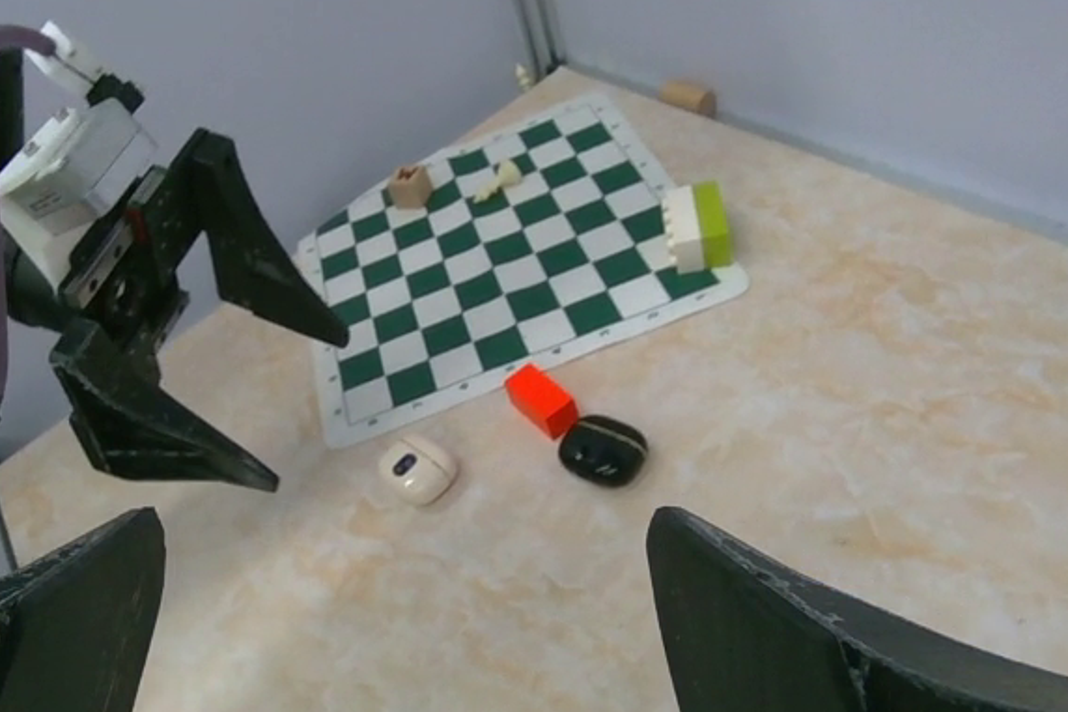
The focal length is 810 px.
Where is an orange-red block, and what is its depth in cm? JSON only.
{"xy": [540, 397], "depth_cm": 54.8}
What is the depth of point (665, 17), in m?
0.731
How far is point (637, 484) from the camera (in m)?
0.511
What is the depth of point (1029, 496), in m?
0.428
